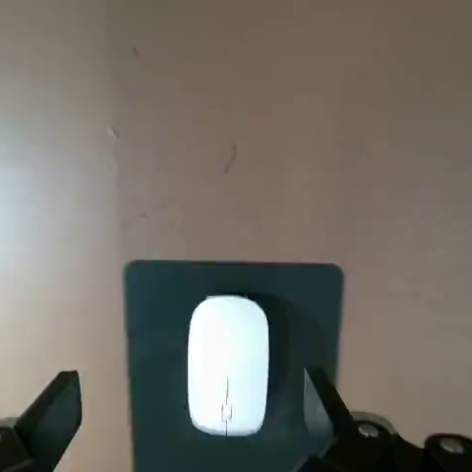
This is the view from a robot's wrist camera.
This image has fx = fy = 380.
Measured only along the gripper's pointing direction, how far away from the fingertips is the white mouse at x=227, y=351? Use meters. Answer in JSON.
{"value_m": 0.114}

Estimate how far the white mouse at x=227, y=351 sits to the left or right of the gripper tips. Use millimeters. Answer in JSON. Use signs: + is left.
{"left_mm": -16}

